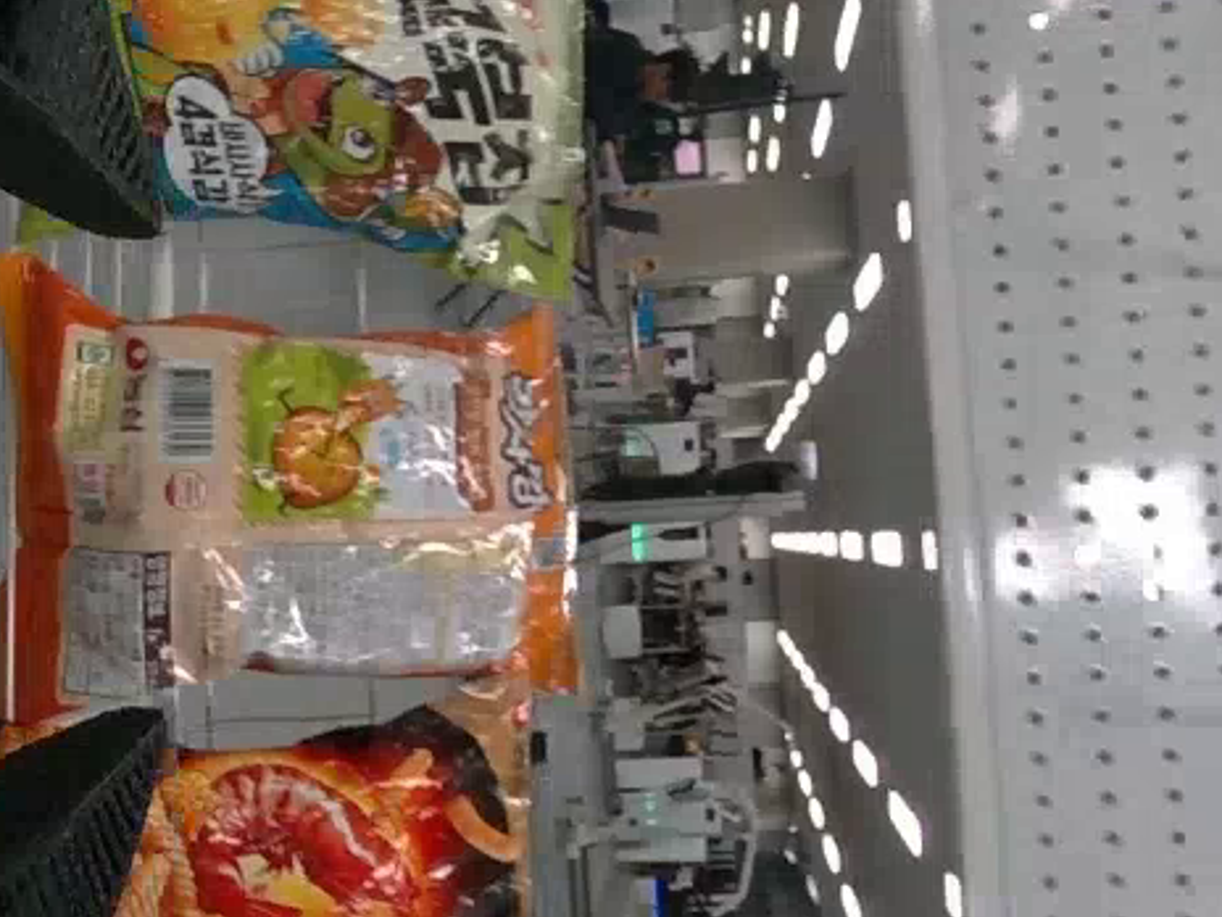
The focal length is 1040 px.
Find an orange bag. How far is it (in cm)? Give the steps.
Position in the image: (256, 499)
Opposite edges: (18, 487), (563, 475)
Size in the image = sqrt((563 - 18)**2 + (487 - 475)**2) = 545 px
Actual size ~ 21.1 cm
Distance = focal length * actual size / size in the image = 1040 * 21.1 / 545 = 40.3 cm
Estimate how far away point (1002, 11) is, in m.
0.433
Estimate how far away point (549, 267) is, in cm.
46.1
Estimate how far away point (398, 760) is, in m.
0.388
